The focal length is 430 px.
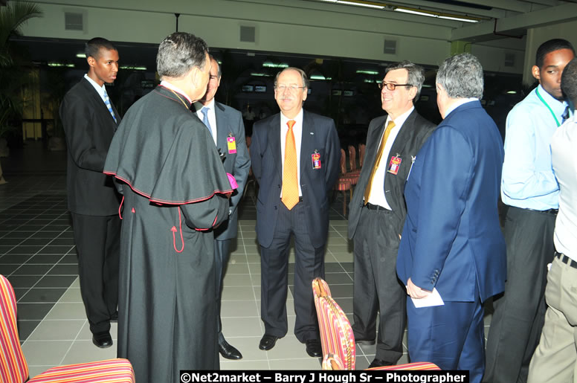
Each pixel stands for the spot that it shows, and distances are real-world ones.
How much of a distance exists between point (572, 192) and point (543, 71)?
921 millimetres

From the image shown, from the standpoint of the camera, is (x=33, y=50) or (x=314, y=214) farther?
(x=33, y=50)

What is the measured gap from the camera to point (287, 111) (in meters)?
3.00

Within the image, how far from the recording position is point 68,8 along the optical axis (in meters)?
11.4

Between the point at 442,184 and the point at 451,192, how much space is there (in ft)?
0.17

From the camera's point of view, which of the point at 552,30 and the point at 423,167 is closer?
the point at 423,167

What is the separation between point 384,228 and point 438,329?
85cm

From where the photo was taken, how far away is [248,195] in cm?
908

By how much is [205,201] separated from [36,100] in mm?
19367

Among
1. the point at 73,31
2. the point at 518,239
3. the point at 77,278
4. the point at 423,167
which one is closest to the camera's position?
the point at 423,167

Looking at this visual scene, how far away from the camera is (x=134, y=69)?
1381 cm

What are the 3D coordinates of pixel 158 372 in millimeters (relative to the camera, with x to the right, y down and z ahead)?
(-599, 829, 1962)

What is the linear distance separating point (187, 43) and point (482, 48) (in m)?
16.0

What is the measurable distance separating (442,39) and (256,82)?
21.6 ft

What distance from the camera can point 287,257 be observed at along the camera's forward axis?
3.15 metres

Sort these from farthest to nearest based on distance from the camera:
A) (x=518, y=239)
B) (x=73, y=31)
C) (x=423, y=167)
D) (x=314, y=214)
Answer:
(x=73, y=31)
(x=314, y=214)
(x=518, y=239)
(x=423, y=167)

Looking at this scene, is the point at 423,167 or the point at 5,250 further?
the point at 5,250

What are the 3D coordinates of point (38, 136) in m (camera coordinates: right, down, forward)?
(-11.49, -2.53, 19.63)

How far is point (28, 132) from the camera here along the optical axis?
19227 millimetres

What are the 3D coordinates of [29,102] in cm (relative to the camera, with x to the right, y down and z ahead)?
(-631, -217, 1041)

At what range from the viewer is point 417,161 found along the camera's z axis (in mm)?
2097

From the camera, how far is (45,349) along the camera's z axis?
3021 millimetres

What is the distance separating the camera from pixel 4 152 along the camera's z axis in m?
13.5
